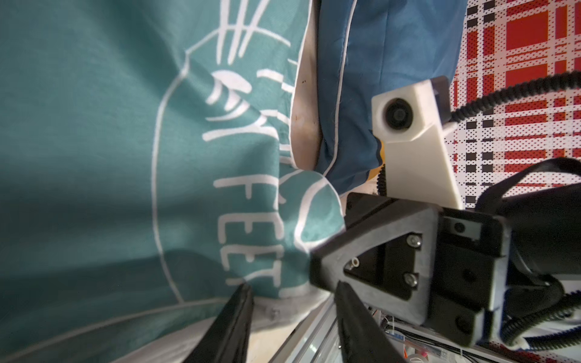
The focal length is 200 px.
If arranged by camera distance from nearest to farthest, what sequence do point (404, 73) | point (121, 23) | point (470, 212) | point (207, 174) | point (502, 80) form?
1. point (121, 23)
2. point (207, 174)
3. point (470, 212)
4. point (404, 73)
5. point (502, 80)

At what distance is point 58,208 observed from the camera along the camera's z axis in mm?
62

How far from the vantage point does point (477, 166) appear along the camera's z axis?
0.545 m

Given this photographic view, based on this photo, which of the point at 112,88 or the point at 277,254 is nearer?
the point at 112,88

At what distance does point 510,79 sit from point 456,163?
21.5cm

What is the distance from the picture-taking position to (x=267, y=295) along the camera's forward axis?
97mm

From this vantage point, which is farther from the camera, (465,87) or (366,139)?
(465,87)

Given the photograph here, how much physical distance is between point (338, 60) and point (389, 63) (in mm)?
52

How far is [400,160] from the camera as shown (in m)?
0.146

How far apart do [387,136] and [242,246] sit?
0.117m

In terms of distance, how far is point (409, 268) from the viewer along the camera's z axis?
4.70 inches

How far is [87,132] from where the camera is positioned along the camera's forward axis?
63 millimetres

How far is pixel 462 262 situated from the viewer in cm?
11.6

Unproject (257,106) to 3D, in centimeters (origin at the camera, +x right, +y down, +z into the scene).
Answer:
(-1.8, -3.8, 11.2)

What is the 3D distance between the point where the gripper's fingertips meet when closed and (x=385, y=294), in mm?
57

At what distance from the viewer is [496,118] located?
0.517 metres

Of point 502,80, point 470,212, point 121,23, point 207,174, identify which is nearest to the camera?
point 121,23

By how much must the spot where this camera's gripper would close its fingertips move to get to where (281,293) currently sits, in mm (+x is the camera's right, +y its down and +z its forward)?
(-5, 0, 2)

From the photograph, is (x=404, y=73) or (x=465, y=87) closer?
(x=404, y=73)

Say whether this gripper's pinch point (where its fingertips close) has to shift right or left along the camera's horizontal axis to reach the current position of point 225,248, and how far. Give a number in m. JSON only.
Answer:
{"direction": "left", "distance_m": 0.032}

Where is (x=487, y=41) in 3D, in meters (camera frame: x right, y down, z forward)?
(0.503, -0.330, 0.518)

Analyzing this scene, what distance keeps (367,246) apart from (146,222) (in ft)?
0.345

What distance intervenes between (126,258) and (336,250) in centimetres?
9.1

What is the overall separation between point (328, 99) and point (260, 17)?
0.471 feet

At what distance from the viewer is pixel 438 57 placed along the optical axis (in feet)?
0.732

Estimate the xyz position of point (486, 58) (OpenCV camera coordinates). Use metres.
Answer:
(0.501, -0.290, 0.520)

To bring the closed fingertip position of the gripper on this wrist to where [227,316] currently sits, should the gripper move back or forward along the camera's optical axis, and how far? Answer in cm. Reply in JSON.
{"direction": "back", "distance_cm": 2.3}
